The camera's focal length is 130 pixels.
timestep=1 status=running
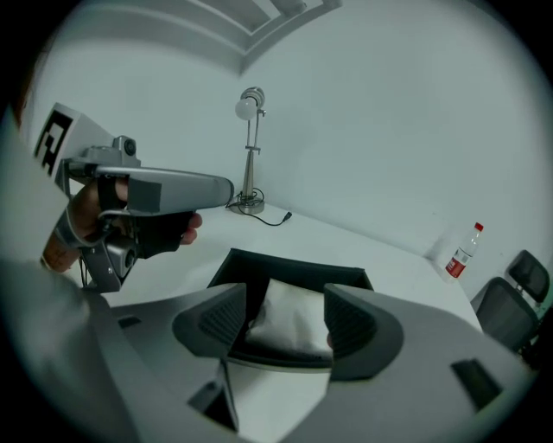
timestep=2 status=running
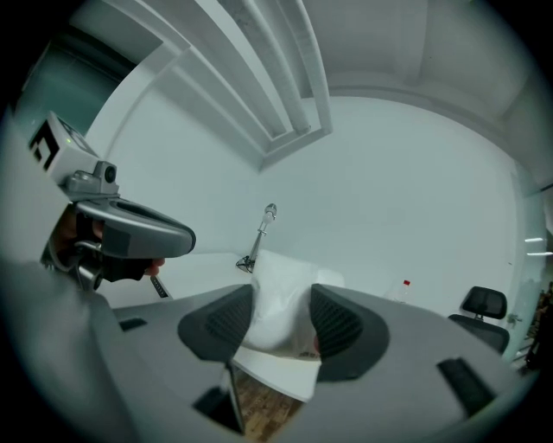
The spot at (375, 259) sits 24.1 inches from the camera.
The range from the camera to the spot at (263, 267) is 4.7 inches.
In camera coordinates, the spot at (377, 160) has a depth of 26.9 inches.
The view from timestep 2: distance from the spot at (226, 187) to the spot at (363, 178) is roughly 34.7 inches
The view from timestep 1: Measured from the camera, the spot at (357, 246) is 15.6 inches away.
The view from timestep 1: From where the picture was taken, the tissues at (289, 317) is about 5.3 inches away.
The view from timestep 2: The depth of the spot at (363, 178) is 27.9 inches.
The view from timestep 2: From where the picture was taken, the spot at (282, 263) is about 4.8 inches away.
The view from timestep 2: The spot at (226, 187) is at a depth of 32.5 inches.
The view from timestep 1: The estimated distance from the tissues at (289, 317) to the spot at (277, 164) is 22.0 inches.
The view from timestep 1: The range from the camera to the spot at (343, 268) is 6.5 inches.
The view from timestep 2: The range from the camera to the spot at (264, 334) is 3.7 inches.
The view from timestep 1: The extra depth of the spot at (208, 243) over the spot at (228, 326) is 10.1 inches.
